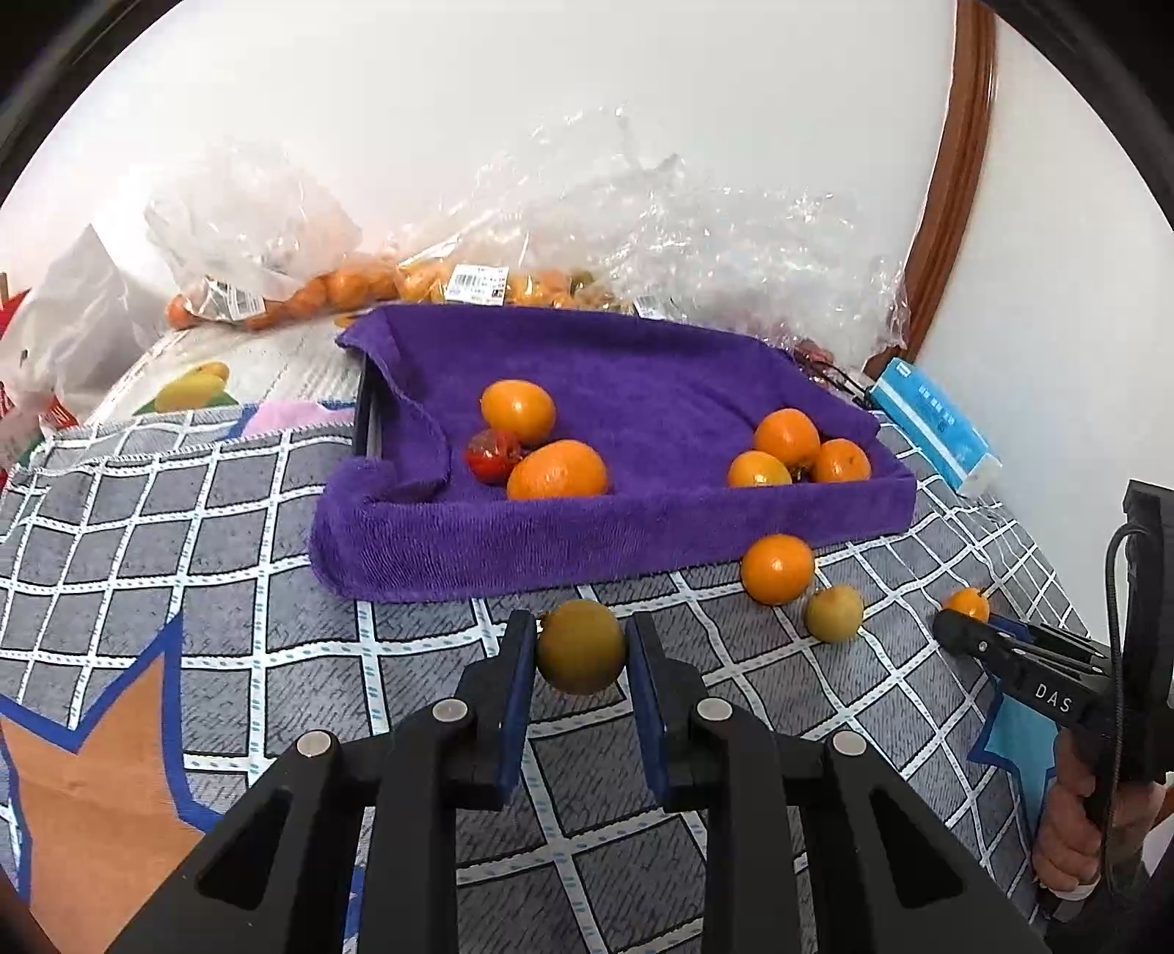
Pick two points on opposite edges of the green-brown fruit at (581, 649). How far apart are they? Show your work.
Actual size ≈ 2.5 cm
Edge pixels: (581, 599), (581, 695)
Size in the image = 695 − 599 = 96 px
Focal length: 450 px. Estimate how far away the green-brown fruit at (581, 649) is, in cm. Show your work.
Distance = focal length × actual size ÷ size in the image = 450 × 2.5 ÷ 96 = 11.7 cm
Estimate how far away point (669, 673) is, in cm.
8.9
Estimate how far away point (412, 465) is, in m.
0.195
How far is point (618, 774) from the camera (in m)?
0.119
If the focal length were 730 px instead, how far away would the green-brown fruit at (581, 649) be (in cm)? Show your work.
Distance = focal length × actual size ÷ size in the image = 730 × 2.5 ÷ 96 = 19.0 cm
